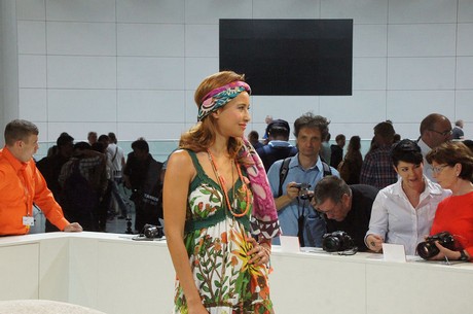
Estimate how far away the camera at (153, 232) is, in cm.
695.0
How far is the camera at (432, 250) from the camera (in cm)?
580.0
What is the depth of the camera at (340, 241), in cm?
615.0
